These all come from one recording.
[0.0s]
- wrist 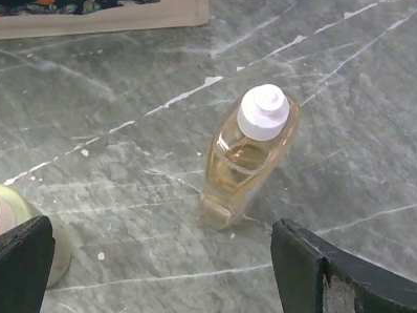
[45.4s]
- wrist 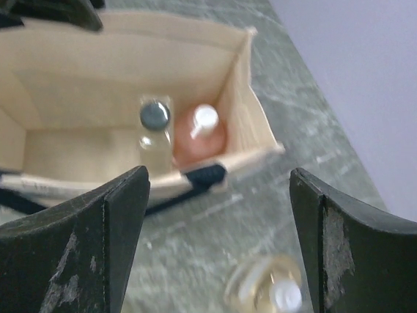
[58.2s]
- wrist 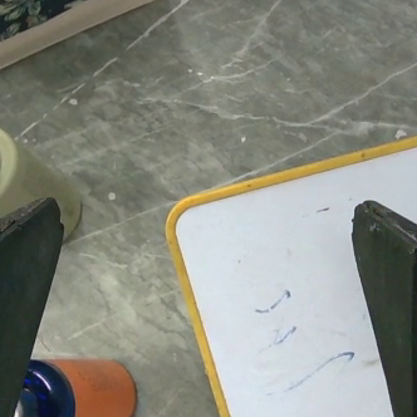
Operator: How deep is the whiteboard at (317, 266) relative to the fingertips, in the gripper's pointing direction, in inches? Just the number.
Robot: 2.2
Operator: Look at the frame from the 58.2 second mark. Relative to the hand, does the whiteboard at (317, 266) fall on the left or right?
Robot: right
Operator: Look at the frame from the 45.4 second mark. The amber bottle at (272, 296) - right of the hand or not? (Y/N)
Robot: Y
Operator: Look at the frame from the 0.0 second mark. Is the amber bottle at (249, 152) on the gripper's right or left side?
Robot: right
